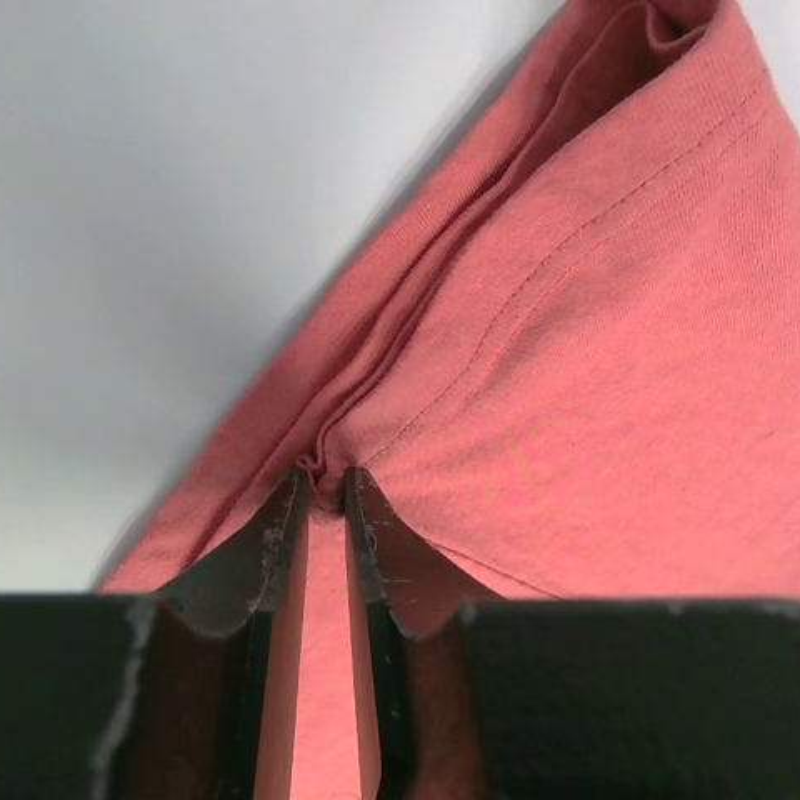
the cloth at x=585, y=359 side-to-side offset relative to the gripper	right: 6.5 centimeters
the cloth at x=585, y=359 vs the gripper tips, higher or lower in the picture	higher
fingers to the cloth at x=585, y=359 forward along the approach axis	2.9 centimeters
